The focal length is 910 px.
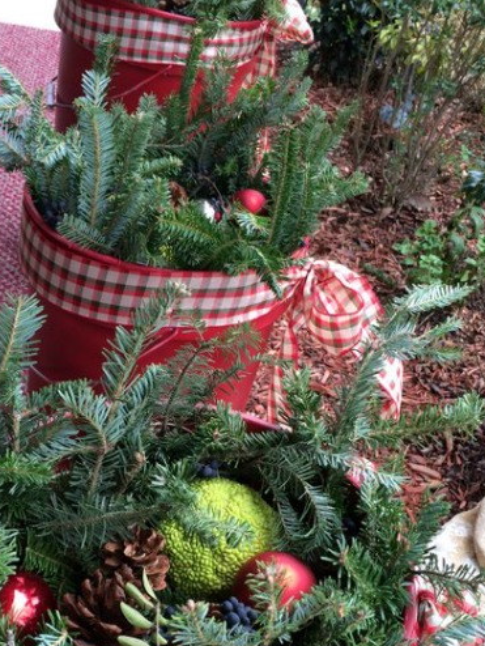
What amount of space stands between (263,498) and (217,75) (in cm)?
99

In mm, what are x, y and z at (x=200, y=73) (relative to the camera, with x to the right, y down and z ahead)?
(-101, -593, 2207)

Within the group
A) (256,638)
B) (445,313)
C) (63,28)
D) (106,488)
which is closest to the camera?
(256,638)

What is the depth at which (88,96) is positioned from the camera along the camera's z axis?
1.62 meters

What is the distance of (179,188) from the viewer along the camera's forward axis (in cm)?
174

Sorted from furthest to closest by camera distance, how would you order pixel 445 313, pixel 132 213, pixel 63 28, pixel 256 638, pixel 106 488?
pixel 445 313
pixel 63 28
pixel 132 213
pixel 106 488
pixel 256 638

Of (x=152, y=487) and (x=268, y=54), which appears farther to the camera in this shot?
(x=268, y=54)

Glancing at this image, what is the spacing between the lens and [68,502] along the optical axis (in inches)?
42.2

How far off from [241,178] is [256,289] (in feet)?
1.17

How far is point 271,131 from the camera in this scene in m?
3.23

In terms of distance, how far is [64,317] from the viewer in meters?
1.59

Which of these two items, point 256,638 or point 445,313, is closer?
point 256,638

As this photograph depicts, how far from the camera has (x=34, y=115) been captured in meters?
1.60

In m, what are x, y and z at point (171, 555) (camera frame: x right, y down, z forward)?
(-0.08, 0.27, 1.03)

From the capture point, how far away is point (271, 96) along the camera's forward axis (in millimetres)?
1822

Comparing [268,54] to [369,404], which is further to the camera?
[268,54]

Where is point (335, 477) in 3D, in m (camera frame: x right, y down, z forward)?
(0.11, 0.19, 1.09)

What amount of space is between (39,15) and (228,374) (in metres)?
3.66

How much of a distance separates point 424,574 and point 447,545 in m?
0.95

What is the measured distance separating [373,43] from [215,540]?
10.7ft

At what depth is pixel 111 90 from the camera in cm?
228

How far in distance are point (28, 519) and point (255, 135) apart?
1043 mm

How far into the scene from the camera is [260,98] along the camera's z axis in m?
1.86
